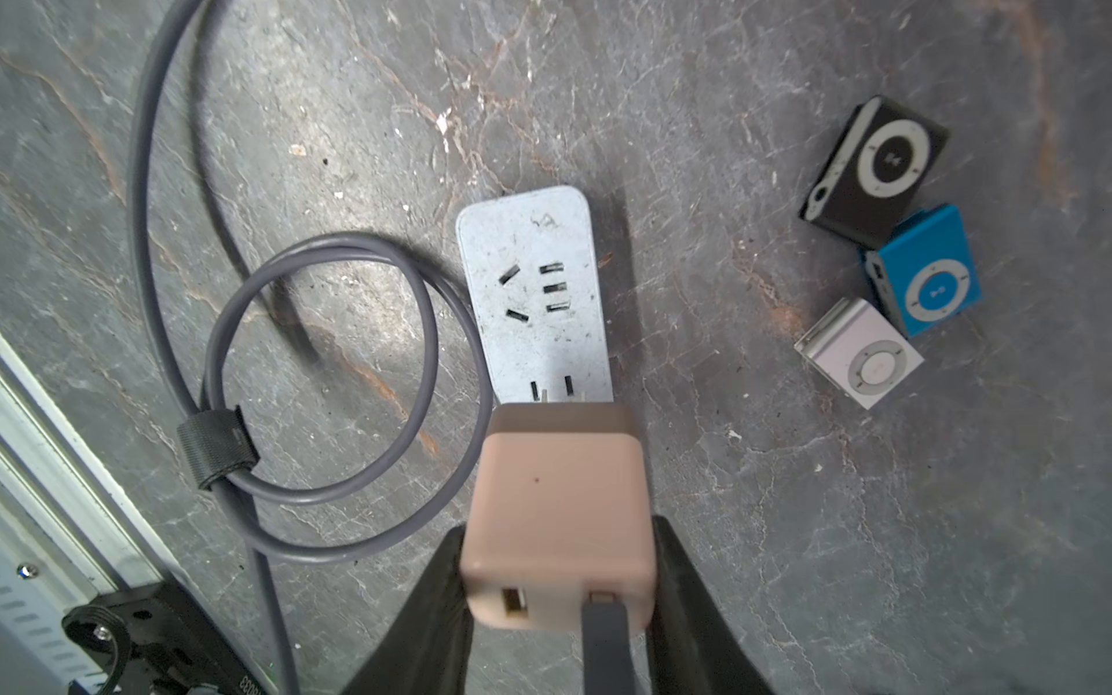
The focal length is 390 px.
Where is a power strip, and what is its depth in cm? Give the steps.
Pixel: (536, 282)
Endpoints: (473, 311), (600, 291)
Apparent size = sqrt((600 - 473)^2 + (311 - 291)^2) = 129 px
Physical size: about 4.4 cm
Depth = focal length * physical size / apparent size = 390 * 4.4 / 129 = 13.3 cm
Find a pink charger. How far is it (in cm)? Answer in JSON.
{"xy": [556, 498], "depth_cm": 8.5}
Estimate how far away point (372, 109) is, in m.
0.14
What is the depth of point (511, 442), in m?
0.10
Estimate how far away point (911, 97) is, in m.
0.14
